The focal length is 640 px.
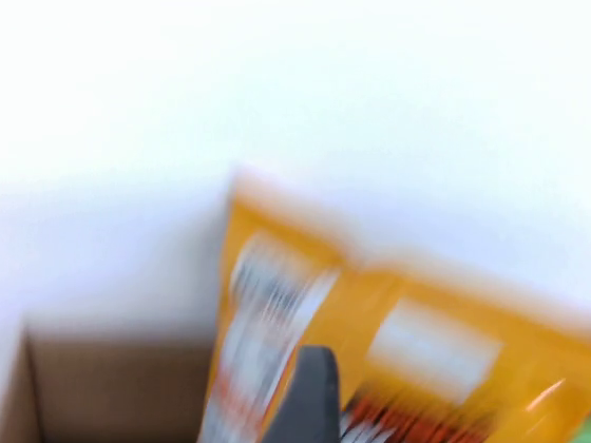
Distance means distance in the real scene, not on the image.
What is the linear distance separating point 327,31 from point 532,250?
183mm

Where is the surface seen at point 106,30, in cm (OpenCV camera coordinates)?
(-8.6, -8.7, 29.2)

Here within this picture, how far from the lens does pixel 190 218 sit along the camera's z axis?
0.350 meters

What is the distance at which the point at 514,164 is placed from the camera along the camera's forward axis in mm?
347

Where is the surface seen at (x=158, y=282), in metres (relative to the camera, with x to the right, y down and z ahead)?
(-0.081, 0.036, 0.373)

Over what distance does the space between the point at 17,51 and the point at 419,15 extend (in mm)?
186

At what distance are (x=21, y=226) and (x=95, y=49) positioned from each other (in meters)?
0.110

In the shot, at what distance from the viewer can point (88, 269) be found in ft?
1.190

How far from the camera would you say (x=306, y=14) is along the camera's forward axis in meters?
0.296

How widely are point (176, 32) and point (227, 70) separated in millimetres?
29

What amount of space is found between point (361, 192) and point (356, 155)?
0.93 inches

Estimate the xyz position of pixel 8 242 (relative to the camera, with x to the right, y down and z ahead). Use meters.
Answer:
(-0.157, 0.011, 0.347)

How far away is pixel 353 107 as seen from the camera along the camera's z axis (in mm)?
322

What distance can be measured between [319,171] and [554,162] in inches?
4.96

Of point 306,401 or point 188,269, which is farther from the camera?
point 188,269

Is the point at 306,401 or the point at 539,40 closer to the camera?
the point at 306,401

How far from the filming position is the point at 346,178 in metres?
0.345

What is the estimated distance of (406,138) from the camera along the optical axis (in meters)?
0.334

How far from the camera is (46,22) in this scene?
0.943ft

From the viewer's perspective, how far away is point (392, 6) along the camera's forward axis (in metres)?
0.297
